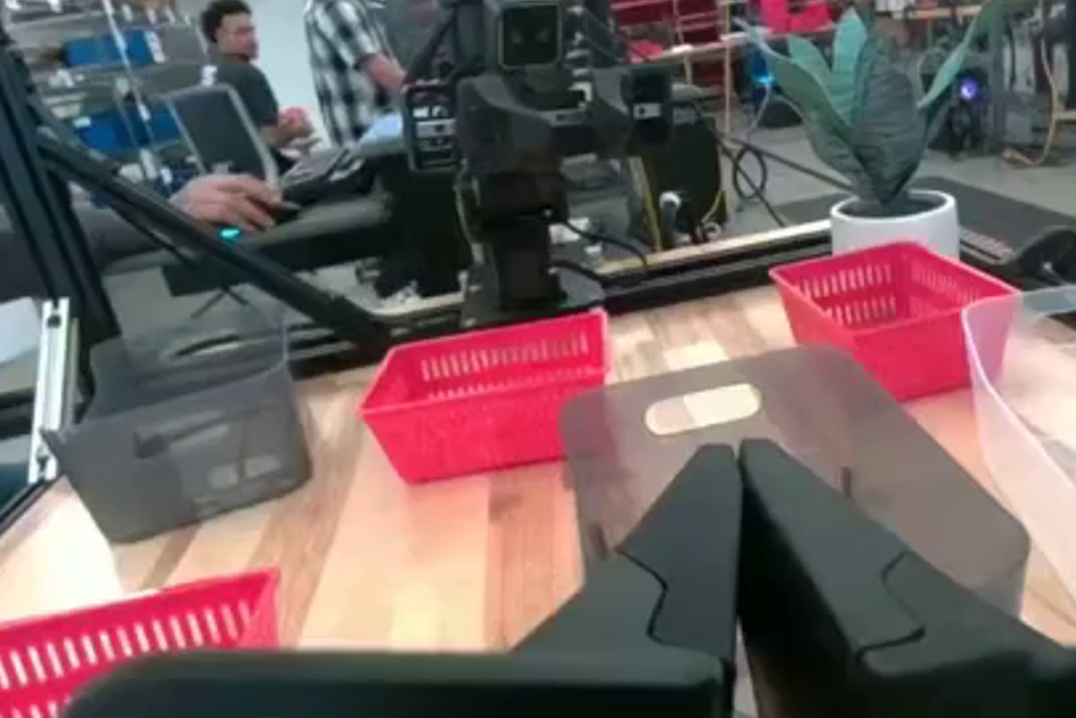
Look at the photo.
Question: Does the basket @ (467, 396) measure less than 0.2 metres from side to side? Write 1 for yes and 0 for no.
Answer: 1

Question: How far into the scene is the basket @ (467, 396), counting from the camera? In m, please. Leave out the unit.
Answer: 0.500

